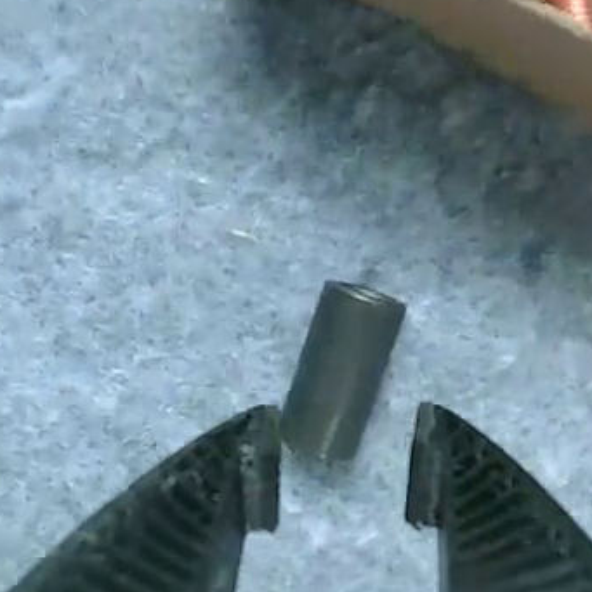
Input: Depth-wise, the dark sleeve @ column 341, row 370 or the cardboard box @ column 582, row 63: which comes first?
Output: The cardboard box
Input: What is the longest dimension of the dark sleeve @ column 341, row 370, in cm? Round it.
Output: Approximately 4 centimetres
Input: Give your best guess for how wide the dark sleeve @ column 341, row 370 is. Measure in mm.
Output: Approximately 18 millimetres
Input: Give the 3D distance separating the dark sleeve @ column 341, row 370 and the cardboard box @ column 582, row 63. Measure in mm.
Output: Approximately 72 millimetres
